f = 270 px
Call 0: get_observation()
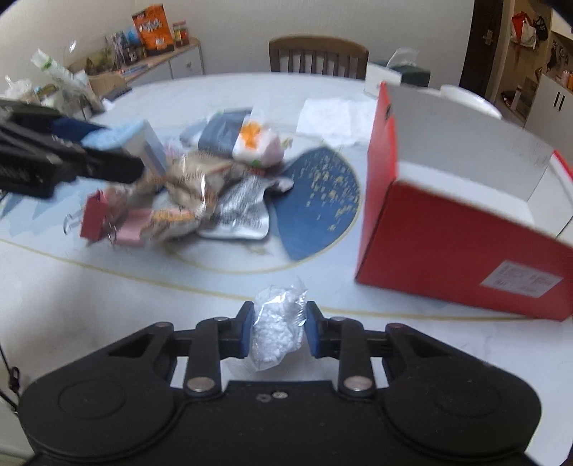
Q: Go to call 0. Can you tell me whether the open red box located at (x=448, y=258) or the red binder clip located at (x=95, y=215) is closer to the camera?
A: The open red box
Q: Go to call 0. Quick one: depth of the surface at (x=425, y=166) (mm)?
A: Around 316 mm
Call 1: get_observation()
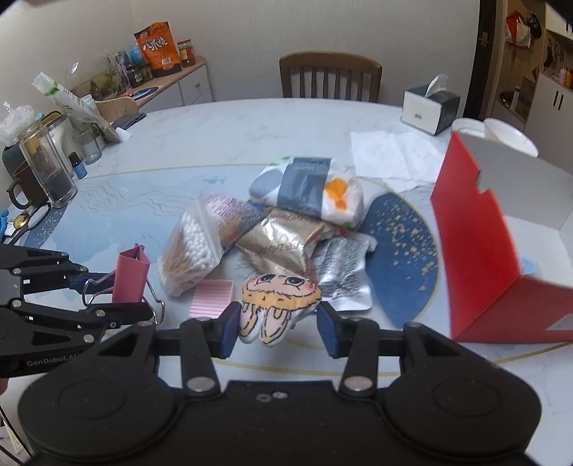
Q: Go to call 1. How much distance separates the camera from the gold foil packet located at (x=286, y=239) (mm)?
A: Around 237 mm
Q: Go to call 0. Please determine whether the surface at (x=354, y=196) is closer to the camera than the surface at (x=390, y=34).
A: Yes
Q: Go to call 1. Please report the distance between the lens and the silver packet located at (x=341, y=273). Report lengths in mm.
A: Around 242 mm
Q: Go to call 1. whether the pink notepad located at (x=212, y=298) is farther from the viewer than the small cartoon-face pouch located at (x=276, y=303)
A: Yes
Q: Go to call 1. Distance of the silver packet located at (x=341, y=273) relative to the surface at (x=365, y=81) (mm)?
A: Around 1082 mm
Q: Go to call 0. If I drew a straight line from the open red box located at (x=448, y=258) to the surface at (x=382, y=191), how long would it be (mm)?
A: Around 68 mm
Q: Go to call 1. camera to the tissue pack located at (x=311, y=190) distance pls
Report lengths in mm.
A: Around 257 mm
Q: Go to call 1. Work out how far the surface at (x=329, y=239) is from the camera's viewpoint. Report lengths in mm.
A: Around 269 mm
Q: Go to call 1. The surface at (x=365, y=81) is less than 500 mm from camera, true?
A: No
